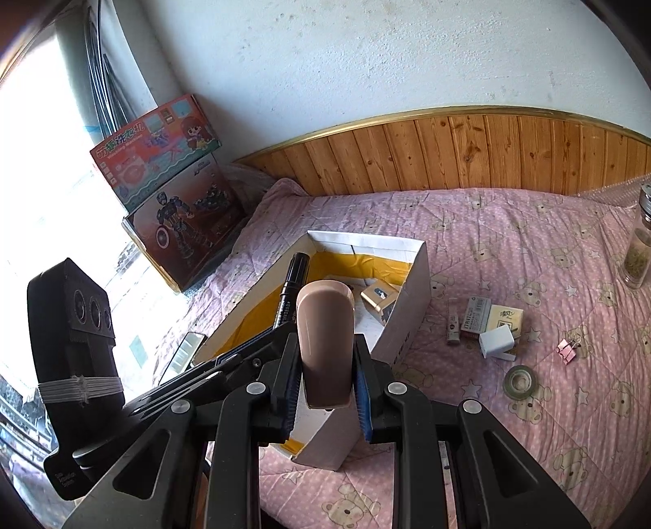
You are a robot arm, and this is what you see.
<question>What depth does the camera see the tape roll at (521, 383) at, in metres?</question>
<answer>about 0.229 m</answer>
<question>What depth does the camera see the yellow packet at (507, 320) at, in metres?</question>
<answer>about 0.277 m</answer>
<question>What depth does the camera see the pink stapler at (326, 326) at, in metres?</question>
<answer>about 0.097 m</answer>
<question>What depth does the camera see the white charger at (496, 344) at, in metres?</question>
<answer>about 0.248 m</answer>
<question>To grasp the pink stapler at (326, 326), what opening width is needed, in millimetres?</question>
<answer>about 22 mm</answer>
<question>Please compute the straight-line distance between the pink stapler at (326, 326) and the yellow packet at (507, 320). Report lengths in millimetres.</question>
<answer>about 313 mm</answer>
